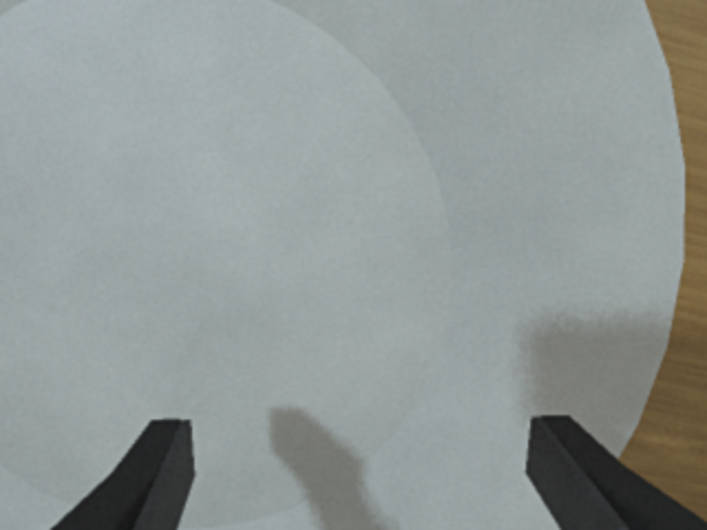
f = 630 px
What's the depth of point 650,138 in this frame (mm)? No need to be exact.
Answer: About 162 mm.
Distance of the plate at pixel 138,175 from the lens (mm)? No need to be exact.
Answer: Approximately 166 mm.
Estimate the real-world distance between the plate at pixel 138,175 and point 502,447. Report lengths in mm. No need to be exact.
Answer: approx 126 mm
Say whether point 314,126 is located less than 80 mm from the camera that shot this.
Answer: no
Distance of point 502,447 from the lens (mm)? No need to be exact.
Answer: Close to 181 mm.
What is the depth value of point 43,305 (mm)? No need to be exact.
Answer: Roughly 170 mm.
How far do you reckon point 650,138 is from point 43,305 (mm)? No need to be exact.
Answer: Around 163 mm.
